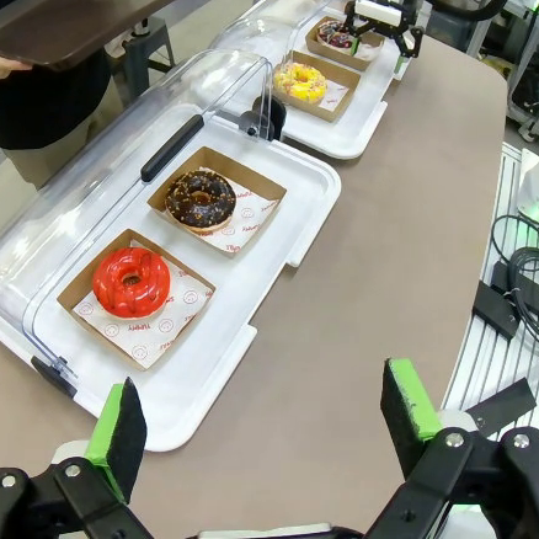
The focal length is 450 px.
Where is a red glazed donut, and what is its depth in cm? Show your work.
Location: (132, 277)
Edge pixels: (92, 283), (169, 283)
Size in pixels = 169 - 92 = 77 px
True size ≈ 9.0 cm
Depth = focal length × true size / size in pixels = 450 × 9.0 / 77 = 52.6 cm
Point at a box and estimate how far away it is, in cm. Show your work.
Location: (261, 197)
Edge pixels: (174, 173), (264, 226)
Size in pixels = √((264 - 174)² + (226 - 173)²) = 104 px
True size ≈ 14.4 cm
Depth = focal length × true size / size in pixels = 450 × 14.4 / 104 = 62.3 cm
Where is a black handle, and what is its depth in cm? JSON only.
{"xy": [195, 123], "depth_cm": 42.1}
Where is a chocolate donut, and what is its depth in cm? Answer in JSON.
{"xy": [201, 199], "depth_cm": 58.5}
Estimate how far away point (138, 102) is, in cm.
47.6
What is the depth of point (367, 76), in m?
0.786
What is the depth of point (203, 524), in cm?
40.7
